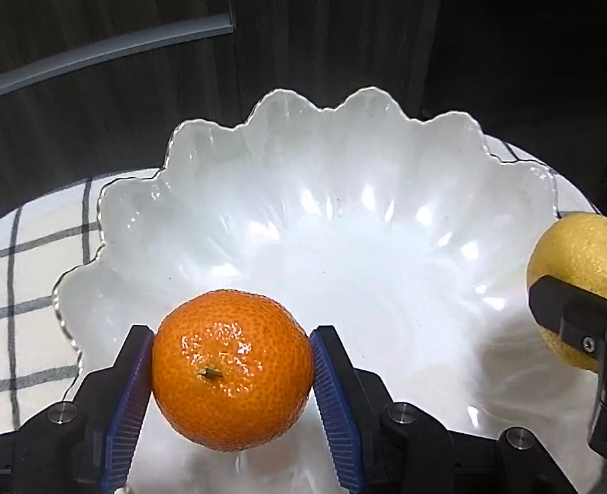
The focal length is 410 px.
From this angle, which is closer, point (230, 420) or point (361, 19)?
point (230, 420)

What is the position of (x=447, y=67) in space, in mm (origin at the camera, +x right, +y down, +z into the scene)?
(302, -350, 738)

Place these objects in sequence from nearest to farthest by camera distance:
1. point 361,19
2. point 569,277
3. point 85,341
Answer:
1. point 569,277
2. point 85,341
3. point 361,19

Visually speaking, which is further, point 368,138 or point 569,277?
point 368,138

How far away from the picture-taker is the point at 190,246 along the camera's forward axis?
0.765 ft

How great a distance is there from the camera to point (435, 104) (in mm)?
822

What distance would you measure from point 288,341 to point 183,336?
0.028 meters

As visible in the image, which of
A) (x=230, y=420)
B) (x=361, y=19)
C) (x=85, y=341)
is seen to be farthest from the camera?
(x=361, y=19)

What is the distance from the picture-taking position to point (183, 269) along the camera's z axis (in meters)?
0.228

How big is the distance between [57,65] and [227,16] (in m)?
0.297

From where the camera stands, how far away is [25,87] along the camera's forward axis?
1.743 feet

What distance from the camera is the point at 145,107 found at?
66.8 centimetres

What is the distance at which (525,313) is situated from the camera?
22.3 centimetres

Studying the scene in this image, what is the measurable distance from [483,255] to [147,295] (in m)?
0.206

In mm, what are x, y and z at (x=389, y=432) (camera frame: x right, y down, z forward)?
(18, 36, 74)

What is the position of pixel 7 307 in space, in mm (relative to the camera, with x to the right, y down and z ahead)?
(-199, 44, 225)

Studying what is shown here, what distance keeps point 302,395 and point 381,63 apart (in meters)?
0.814

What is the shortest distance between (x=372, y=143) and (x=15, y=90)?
2.007ft

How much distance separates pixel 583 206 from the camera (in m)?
0.310

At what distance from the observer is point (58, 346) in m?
0.215

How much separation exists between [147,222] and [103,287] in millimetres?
47

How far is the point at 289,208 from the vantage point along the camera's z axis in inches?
10.47

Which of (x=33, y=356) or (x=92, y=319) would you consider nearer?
(x=92, y=319)
